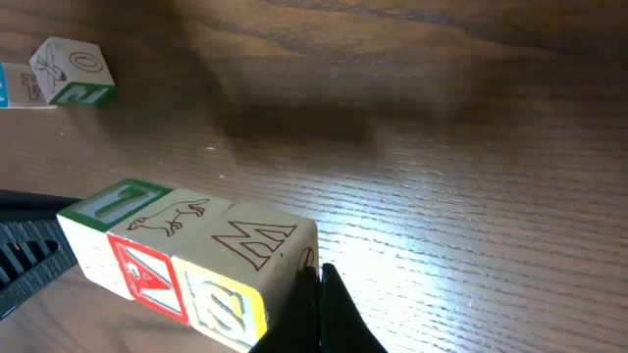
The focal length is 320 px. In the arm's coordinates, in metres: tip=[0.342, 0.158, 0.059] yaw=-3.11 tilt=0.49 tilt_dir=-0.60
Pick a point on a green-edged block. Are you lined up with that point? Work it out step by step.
Green-edged block: pixel (79, 93)
Spot straight below the gripper: (366, 226)
Gap right in the picture ~ -0.183 m
Gap up in the picture ~ 0.070 m
Picture right, in the arm's axes = (cos(yaw), sin(yaw)) = (cos(-3.11), sin(-3.11)) = (-1.000, -0.032)
Picture up, in the arm's axes = (-sin(yaw), cos(yaw)) = (0.032, -1.000)
Move = gap right * picture right + gap up * picture up = -0.183 * (-1.000, -0.032) + 0.070 * (0.032, -1.000) = (0.185, -0.064) m
Target = tip + move = (0.342, 0.158) + (0.185, -0.064) = (0.527, 0.094) m
Distance to move = sqrt(0.185**2 + (-0.064)**2) = 0.196 m
Lined up (within 0.02 m)? 0.196 >= 0.02, so no
